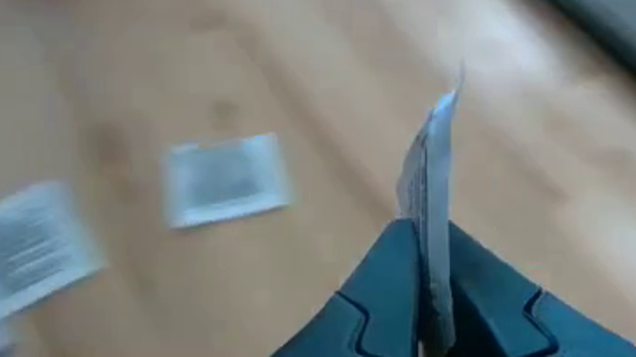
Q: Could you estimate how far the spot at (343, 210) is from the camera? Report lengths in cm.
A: 31.5
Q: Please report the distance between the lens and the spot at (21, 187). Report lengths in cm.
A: 30.5
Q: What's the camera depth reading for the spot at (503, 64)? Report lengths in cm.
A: 39.7
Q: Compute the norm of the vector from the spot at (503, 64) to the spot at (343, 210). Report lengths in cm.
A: 17.5
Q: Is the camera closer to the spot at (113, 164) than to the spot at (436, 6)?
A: Yes
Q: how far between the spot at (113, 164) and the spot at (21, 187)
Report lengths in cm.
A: 4.4
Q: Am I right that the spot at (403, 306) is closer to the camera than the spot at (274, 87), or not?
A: Yes
